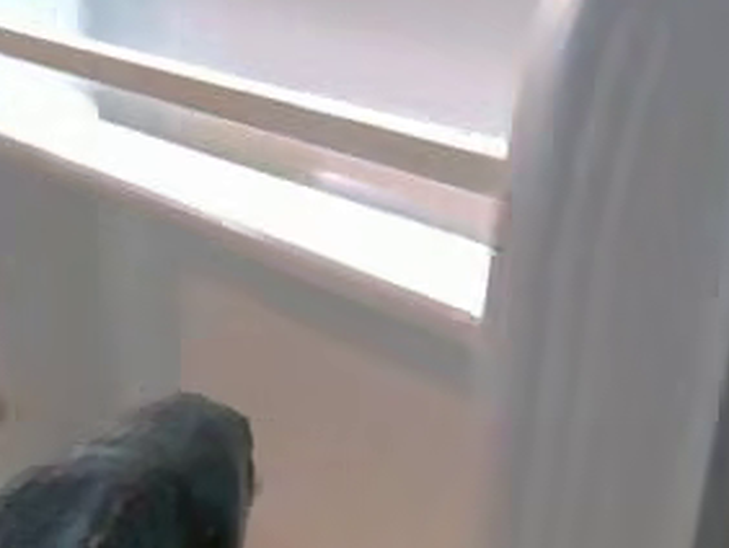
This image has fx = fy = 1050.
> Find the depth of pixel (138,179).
Pixel (138,179) is at a depth of 40.3 cm.
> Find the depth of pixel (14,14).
Pixel (14,14) is at a depth of 45.6 cm.
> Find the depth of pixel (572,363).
Pixel (572,363) is at a depth of 27.4 cm.
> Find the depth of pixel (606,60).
Pixel (606,60) is at a depth of 24.8 cm.
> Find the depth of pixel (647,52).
Pixel (647,52) is at a depth of 25.3 cm.
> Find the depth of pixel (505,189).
Pixel (505,189) is at a depth of 25.6 cm.
